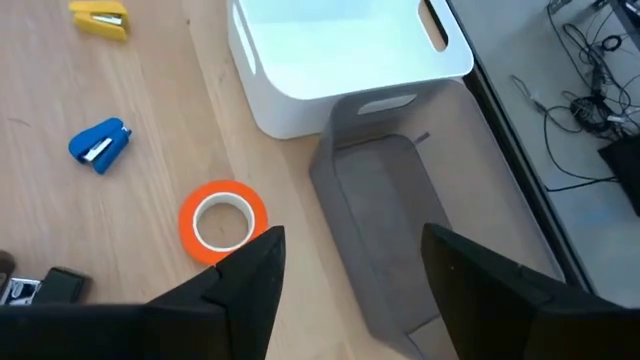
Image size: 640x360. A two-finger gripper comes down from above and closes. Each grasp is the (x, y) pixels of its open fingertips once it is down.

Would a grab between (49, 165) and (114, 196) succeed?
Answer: No

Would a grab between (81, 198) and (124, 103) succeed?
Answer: Yes

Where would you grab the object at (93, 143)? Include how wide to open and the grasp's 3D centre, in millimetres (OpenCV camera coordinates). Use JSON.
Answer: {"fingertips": [[73, 130], [133, 160]], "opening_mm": 46, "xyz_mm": [-160, -27, 236]}

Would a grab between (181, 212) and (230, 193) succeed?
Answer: No

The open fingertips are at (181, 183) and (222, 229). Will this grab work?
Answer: Yes

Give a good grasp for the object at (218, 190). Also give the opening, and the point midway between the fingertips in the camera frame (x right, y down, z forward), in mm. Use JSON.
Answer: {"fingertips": [[192, 181], [221, 222]], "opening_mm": 39, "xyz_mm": [-87, 15, 247]}

